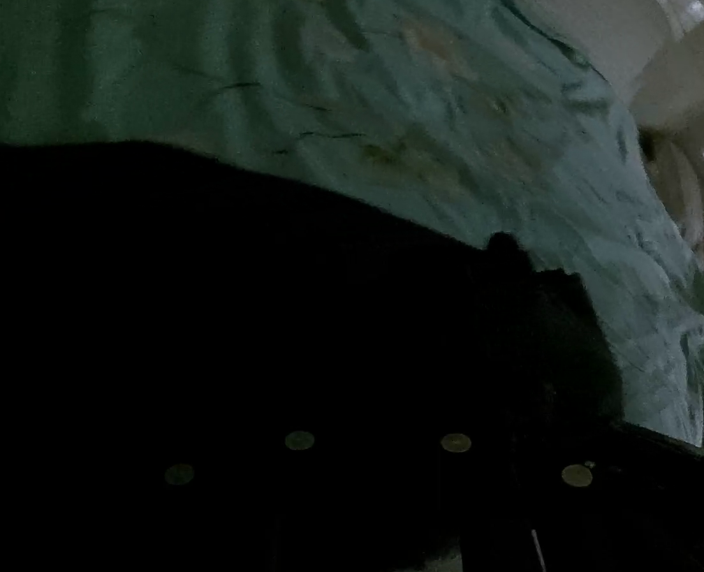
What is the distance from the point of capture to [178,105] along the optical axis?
172 mm

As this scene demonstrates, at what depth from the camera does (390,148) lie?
0.795ft

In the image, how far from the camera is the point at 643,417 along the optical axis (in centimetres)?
25.1

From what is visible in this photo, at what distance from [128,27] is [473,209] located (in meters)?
0.257

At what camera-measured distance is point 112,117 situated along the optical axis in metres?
0.148

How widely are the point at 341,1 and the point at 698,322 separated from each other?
0.590m

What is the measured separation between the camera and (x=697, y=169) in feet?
4.130

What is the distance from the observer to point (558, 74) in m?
0.542

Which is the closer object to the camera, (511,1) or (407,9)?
(407,9)

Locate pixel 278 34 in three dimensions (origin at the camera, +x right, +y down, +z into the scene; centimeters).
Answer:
(-5.4, -17.2, 23.0)

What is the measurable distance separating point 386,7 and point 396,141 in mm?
223

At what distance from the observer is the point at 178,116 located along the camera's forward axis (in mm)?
169

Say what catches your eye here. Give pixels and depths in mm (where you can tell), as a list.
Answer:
- pants (165,314)
- pale teal flower-printed bedspread (261,59): 214 mm

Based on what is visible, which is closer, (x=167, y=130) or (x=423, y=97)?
(x=167, y=130)

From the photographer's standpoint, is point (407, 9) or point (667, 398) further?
point (407, 9)

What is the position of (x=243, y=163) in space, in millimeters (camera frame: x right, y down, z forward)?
(-52, -58, 178)

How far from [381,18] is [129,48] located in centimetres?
26.4

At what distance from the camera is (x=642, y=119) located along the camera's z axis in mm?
1094
